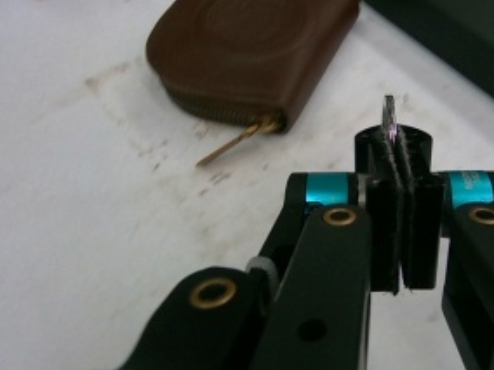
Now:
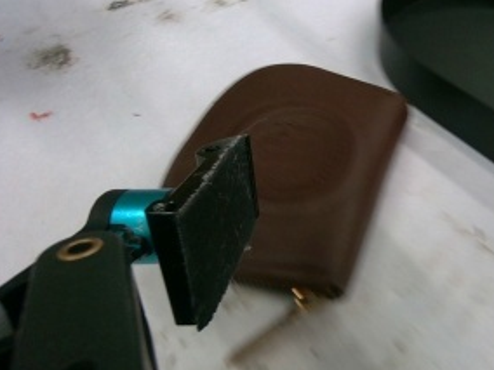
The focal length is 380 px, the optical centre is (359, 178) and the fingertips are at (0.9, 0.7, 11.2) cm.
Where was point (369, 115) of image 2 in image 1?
out of view
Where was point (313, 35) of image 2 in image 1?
out of view
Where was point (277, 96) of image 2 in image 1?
out of view
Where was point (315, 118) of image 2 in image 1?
out of view
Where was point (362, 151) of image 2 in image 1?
[311, 24]
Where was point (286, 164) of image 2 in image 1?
[248, 27]
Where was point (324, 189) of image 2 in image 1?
[278, 47]
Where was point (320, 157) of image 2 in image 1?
[277, 25]
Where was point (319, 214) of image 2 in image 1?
[272, 62]
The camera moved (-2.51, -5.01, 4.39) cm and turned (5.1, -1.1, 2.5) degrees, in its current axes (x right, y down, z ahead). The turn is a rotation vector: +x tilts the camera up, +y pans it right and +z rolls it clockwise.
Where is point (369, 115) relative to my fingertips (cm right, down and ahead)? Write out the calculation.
Match in image 1: out of view, so can't triangulate
Depth ≈ 17.0 cm
Right of the camera = (x − centre x) × depth / focal length = (369 − 359) × 17.0 / 380 = 0.4 cm
Down from the camera = (y − centre y) × depth / focal length = (115 − 178) × 17.0 / 380 = -2.8 cm
From the fingertips = (right, down, depth) − fingertips = (0.4, -2.8, 17.0) − (0.9, 0.7, 11.2) = (-0.5, -3.5, 5.8) cm
Would the fingertips close on that exact spot? no
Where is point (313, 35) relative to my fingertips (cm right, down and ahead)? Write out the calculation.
Match in image 1: out of view, so can't triangulate
Depth ≈ 25.3 cm
Right of the camera = (x − centre x) × depth / focal length = (313 − 359) × 25.3 / 380 = -3.1 cm
Down from the camera = (y − centre y) × depth / focal length = (35 − 178) × 25.3 / 380 = -9.5 cm
From the fingertips = (right, down, depth) − fingertips = (-3.1, -9.5, 25.3) − (0.9, 0.7, 11.2) = (-4.0, -10.2, 14.1) cm
Would the fingertips close on that exact spot? no
